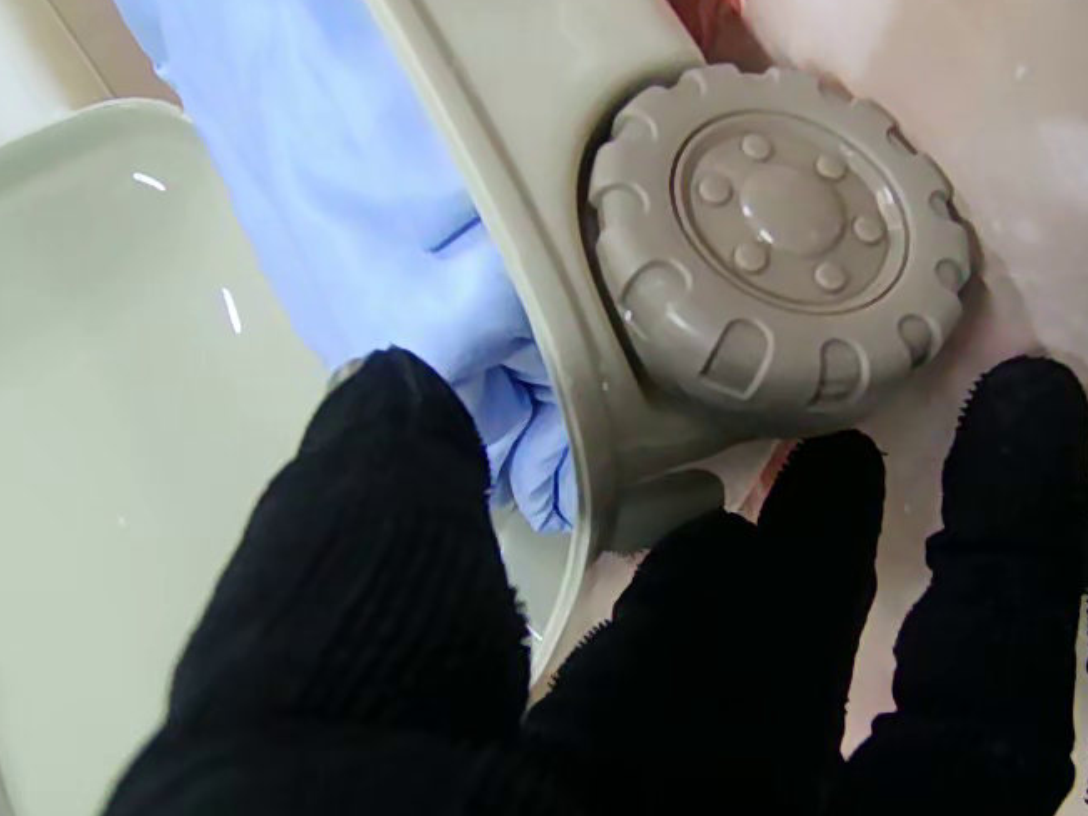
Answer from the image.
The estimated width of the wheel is 2.2 inches.
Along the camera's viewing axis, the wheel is 4.9 inches out.
